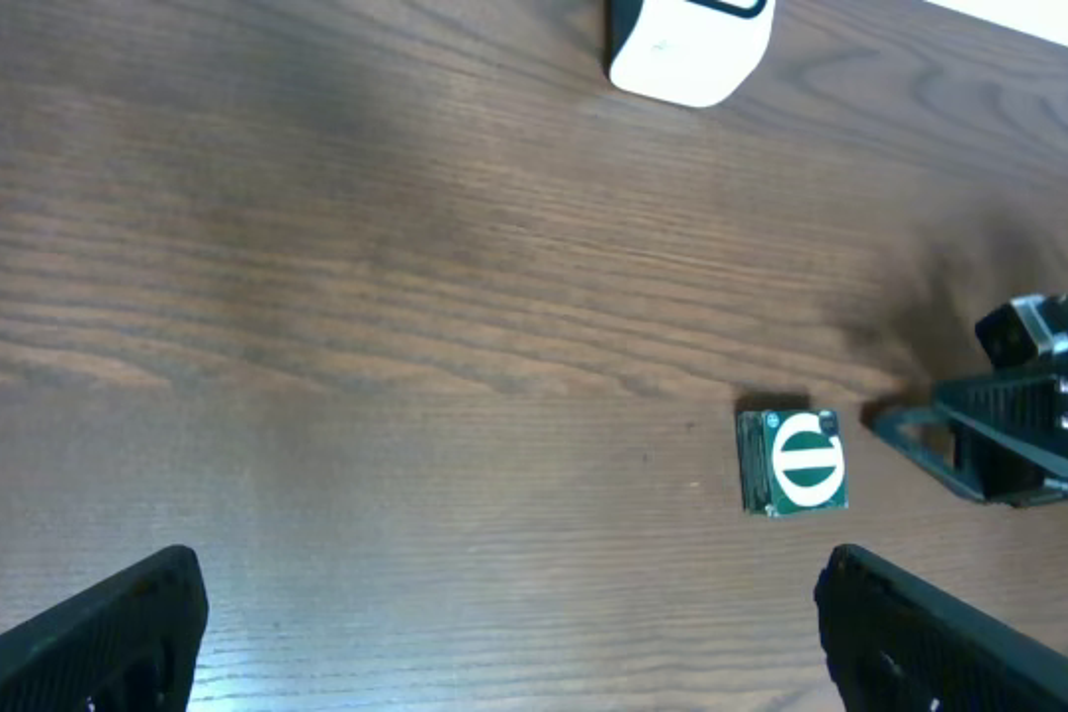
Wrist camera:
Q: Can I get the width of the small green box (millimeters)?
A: 61 mm.
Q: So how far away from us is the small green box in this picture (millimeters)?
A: 387 mm.
